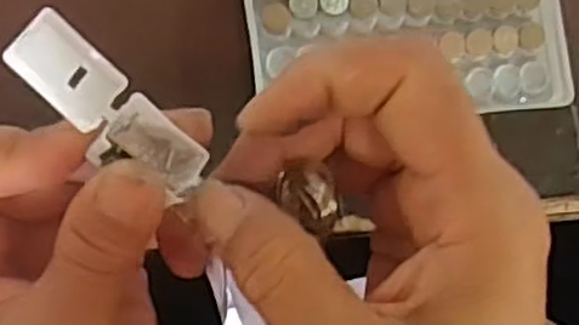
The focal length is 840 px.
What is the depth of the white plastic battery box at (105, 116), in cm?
20.9
